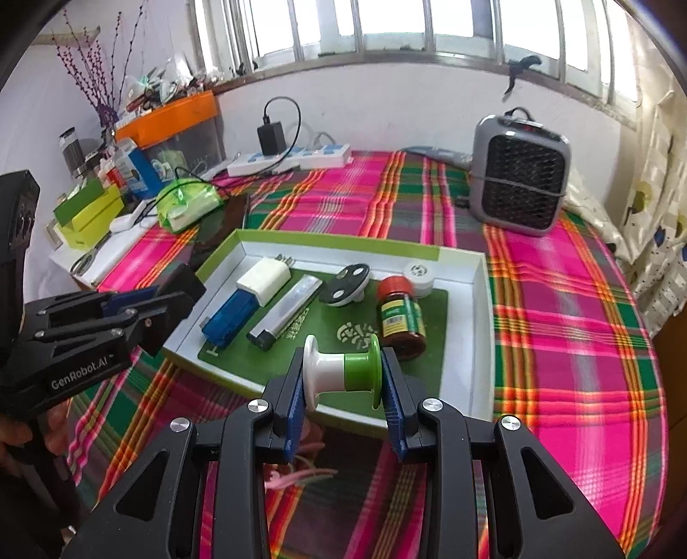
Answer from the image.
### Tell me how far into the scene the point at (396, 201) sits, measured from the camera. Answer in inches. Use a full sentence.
The distance between the lens and the point at (396, 201) is 12.9 inches.

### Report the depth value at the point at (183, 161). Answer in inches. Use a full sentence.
The z-distance from the camera to the point at (183, 161) is 19.4 inches.

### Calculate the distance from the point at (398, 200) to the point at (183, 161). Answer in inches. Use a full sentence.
The point at (183, 161) lies at a distance from the point at (398, 200) of about 20.1 inches.

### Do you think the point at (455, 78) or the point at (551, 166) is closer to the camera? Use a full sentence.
In this photo, of the point at (455, 78) and the point at (551, 166), the one closer to the camera is the point at (551, 166).

